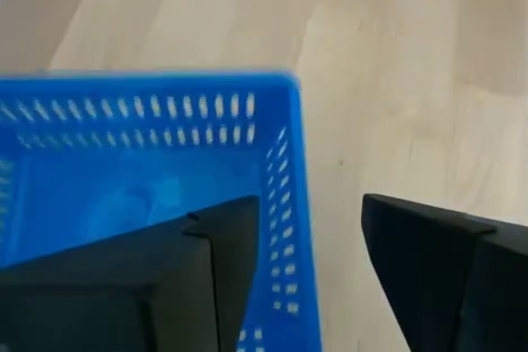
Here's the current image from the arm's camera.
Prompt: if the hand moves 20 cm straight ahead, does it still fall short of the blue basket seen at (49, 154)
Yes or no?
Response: no

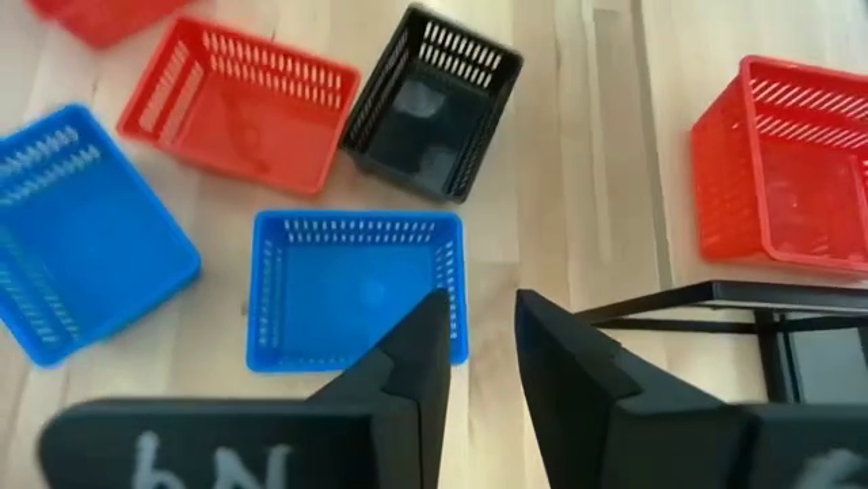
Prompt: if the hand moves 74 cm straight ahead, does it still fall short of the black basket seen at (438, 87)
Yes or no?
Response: no

